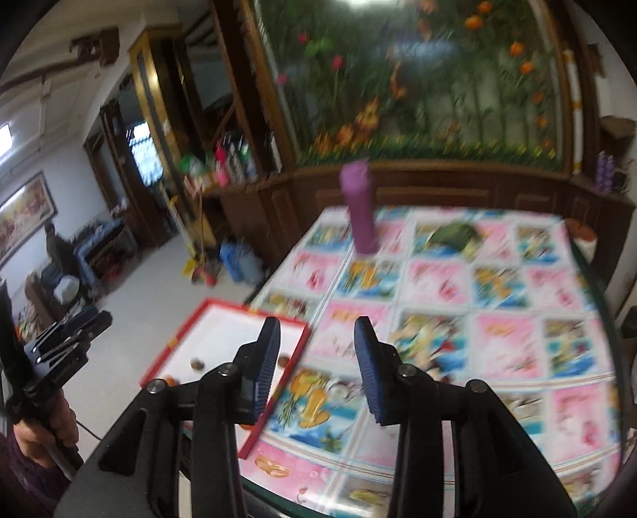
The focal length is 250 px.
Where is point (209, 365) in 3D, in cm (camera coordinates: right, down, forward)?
(-20.1, 19.5, 40.3)

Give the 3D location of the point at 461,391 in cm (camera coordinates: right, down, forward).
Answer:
(5.3, 4.6, 6.8)

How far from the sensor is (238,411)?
0.223ft

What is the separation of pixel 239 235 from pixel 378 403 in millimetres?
2006

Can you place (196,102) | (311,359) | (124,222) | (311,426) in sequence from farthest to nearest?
(124,222) > (196,102) > (311,359) > (311,426)

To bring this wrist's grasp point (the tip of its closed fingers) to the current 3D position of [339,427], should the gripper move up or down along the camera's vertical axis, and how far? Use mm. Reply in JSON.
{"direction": "down", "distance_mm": 194}

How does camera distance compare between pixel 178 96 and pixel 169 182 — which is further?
pixel 169 182

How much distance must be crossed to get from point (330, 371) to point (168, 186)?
8.283 feet

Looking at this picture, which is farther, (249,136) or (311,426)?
(249,136)

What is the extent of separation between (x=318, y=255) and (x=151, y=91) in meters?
2.257

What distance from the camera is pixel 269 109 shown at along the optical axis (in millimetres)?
1342

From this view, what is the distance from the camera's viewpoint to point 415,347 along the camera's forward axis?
0.364 meters

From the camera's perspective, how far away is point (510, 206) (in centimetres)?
103.2

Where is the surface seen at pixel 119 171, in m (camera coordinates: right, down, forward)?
(-2.904, -1.352, 2.576)

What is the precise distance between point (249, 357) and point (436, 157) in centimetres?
144.6

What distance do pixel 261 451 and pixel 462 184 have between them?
1.413 meters

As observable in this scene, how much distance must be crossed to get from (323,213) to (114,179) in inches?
181.73

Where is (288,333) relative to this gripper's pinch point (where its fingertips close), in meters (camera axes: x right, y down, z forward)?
(-0.052, 0.096, 0.317)

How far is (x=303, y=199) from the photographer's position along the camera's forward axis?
1661 millimetres

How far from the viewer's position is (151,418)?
0.053 meters

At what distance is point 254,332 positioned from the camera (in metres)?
0.458

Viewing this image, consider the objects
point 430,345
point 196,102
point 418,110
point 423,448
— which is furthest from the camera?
point 196,102

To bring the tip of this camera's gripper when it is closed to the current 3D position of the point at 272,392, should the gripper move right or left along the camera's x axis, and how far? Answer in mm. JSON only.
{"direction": "left", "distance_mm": 71}

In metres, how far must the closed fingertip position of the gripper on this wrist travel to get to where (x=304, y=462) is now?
0.262

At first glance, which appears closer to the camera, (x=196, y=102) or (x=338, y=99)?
(x=338, y=99)

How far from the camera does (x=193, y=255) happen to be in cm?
240.5

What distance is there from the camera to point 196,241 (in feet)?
7.667
